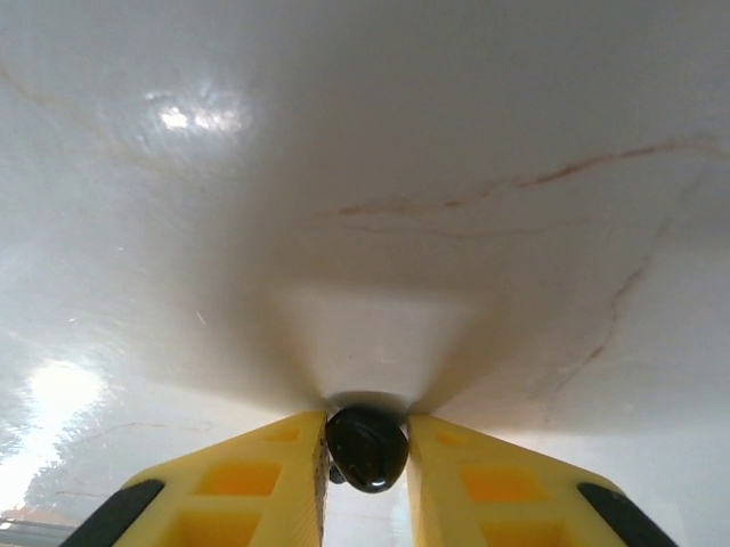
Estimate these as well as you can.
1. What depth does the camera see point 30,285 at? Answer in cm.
approximately 7 cm
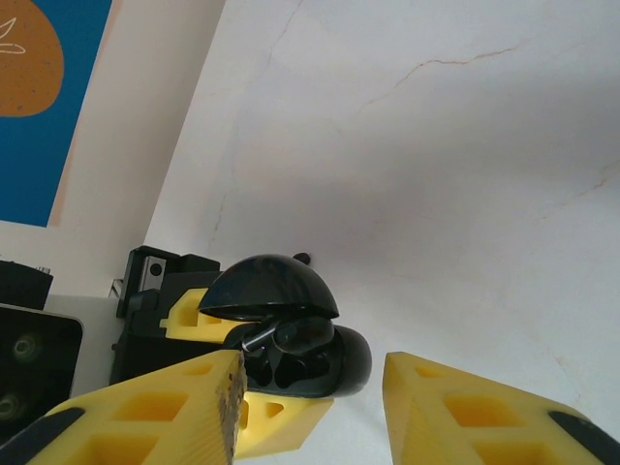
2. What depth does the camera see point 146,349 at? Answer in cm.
approximately 16 cm
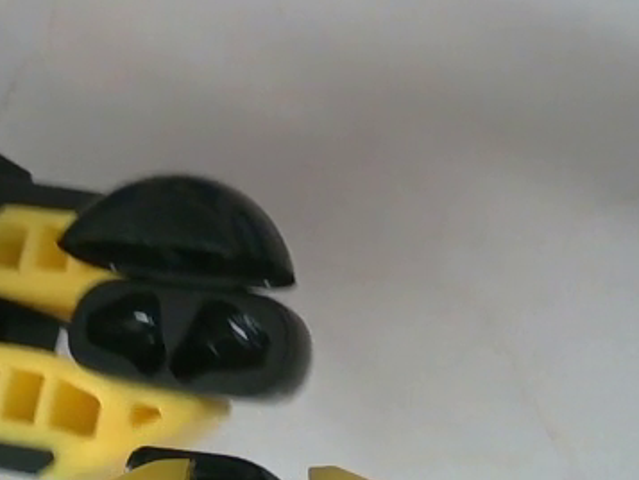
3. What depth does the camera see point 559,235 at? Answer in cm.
approximately 27 cm
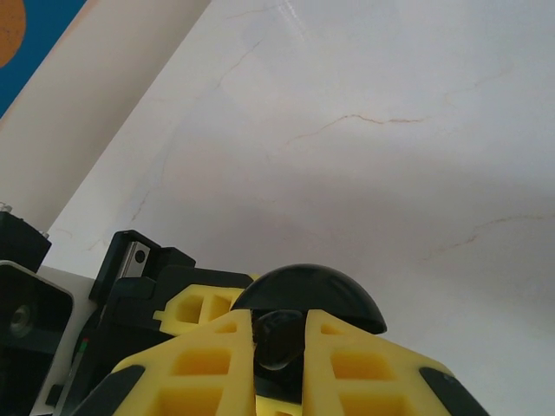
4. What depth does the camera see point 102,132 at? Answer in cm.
approximately 63 cm
